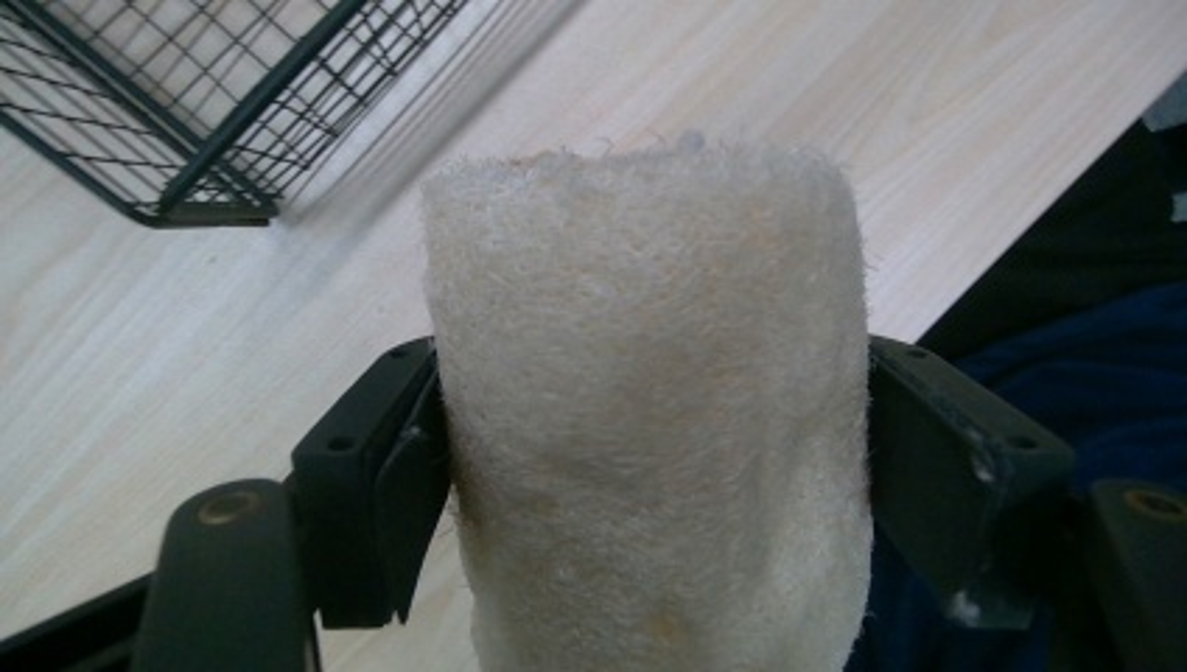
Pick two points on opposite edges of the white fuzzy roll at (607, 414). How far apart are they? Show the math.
Physical span ≈ 5.6 cm
Endpoints: (453, 423), (866, 401)
Span in pixels = √((866 - 453)² + (423 - 401)²) = 414 px
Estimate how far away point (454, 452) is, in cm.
8.3
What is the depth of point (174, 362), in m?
0.199
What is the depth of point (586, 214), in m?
0.065
